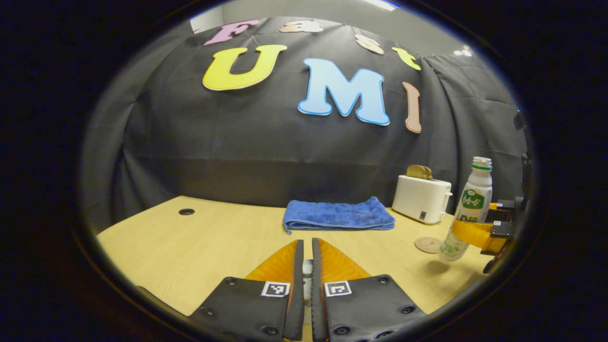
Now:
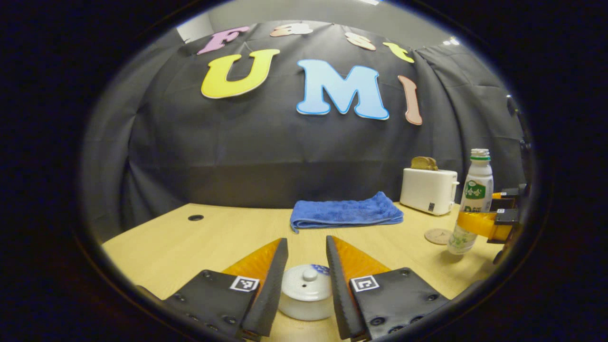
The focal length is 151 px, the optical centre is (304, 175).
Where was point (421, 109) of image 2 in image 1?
[422, 117]
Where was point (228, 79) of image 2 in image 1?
[231, 71]
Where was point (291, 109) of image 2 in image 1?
[293, 107]
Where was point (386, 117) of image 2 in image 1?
[387, 122]
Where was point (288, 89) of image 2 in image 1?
[291, 87]
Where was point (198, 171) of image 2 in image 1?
[192, 164]
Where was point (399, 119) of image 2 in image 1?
[399, 126]
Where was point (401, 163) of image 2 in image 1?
[397, 170]
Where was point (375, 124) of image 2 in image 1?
[375, 129]
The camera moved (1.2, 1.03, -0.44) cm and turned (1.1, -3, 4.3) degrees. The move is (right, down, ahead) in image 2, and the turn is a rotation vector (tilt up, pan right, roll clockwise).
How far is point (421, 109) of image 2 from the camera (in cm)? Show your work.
Same point in image 1: (422, 117)
Lens distortion: too large to triangulate
Depth ≈ 54.9 cm
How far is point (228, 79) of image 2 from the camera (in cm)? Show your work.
Same point in image 1: (231, 71)
Lens distortion: too large to triangulate
Depth ≈ 44.4 cm
